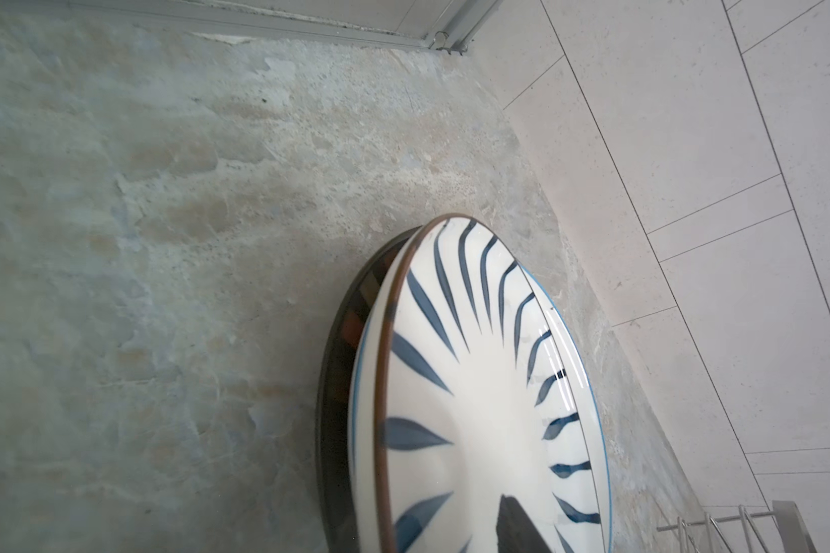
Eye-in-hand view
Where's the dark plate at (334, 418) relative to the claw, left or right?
left

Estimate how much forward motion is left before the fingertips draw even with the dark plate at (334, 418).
2.7 cm

